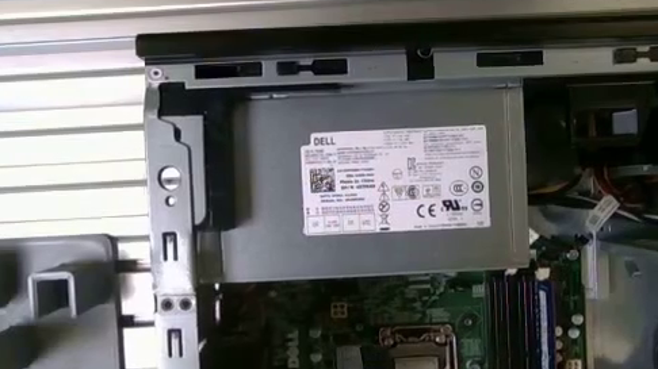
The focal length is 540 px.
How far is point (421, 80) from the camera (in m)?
0.214
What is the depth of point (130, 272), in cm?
37.9
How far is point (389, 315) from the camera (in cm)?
36.8
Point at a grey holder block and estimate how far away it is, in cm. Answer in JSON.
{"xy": [76, 287], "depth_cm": 34.1}
